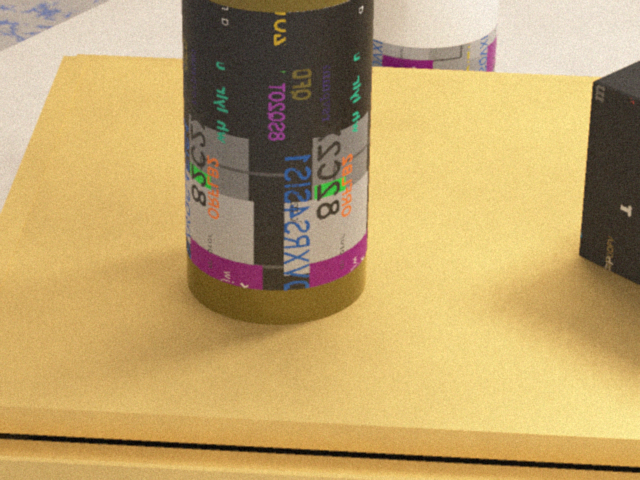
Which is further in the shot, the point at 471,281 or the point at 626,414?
the point at 471,281

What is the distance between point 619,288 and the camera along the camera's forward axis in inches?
34.58

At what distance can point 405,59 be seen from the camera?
112.8 centimetres

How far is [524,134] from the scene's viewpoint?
38.97 inches

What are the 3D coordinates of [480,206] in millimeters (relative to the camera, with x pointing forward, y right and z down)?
(933, 65, -14)

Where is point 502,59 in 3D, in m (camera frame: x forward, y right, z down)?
(1.464, 0.117, -0.115)

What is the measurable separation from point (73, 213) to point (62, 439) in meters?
0.093

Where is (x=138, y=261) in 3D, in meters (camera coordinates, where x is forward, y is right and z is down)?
(0.891, -0.071, 0.008)

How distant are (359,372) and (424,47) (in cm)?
33.3

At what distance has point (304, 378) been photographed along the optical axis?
821 millimetres

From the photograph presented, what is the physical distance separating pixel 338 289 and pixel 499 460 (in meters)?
0.226

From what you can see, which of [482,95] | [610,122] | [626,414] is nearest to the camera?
[626,414]

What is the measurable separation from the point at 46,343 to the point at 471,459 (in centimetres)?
28.0

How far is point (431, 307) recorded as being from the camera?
2.836 ft

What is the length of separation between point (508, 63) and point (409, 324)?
0.628 metres

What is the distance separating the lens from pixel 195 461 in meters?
0.799

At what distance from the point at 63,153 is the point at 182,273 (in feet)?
0.371

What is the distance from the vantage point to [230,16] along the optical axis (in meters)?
0.794

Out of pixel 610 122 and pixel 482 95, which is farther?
pixel 482 95

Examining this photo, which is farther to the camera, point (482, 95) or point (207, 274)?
point (482, 95)

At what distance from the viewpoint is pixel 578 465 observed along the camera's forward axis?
104.9 centimetres

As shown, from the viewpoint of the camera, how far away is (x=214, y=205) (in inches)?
32.92

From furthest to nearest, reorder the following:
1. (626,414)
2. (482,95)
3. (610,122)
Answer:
(482,95)
(610,122)
(626,414)
